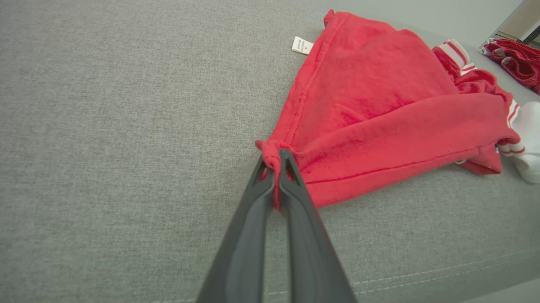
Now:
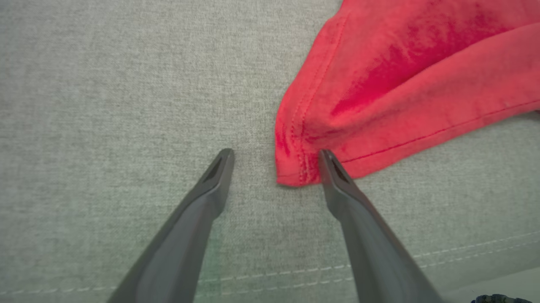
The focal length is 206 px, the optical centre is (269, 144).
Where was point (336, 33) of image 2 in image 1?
[290, 106]
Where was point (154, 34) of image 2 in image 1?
[150, 102]
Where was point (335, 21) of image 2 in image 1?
[291, 95]
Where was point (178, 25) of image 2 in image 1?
[170, 95]
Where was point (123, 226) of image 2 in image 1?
[114, 256]
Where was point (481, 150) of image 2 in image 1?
[405, 198]
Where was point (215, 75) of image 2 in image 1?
[195, 136]
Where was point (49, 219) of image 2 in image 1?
[57, 249]
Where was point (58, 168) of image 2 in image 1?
[67, 209]
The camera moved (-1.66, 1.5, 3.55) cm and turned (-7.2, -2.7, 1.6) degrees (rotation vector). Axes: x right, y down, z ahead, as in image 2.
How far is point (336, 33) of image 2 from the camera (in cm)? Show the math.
Match in image 1: (290, 106)
Lens distortion: small
With the camera's turn undone = (290, 106) rotated by (7.2, 2.7, -1.6) degrees = (299, 77)
Parallax in y = 77 - 33 = 44 px
Pixels from centre = 77 - 144 = -67 px
Depth = (focal length * move down - pixels from centre * move ahead) / parallax = (206 * 1.5 - (-67) * 3.55) / 44 = (309 - (-237.85)) / 44 = 546.85 / 44 = 12.4 cm
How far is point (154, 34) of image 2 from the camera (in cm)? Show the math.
Match in image 1: (150, 102)
Lens distortion: small
With the camera's turn undone = (150, 102) rotated by (7.2, 2.7, -1.6) degrees = (158, 79)
Parallax in y = 79 - 34 = 45 px
Pixels from centre = 79 - 144 = -65 px
Depth = (focal length * move down - pixels from centre * move ahead) / parallax = (206 * 1.5 - (-65) * 3.55) / 45 = (309 - (-230.75)) / 45 = 539.75 / 45 = 12.0 cm
